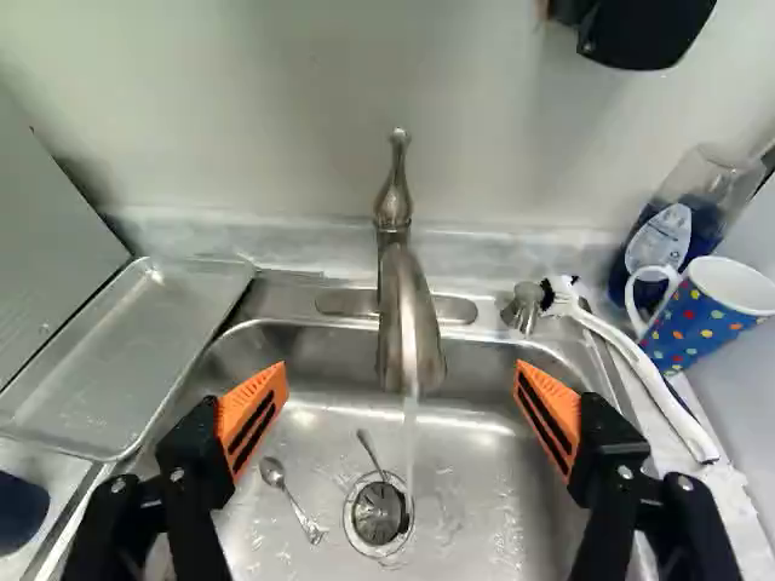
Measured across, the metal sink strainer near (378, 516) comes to 11 cm.
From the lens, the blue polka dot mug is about 29 cm away.
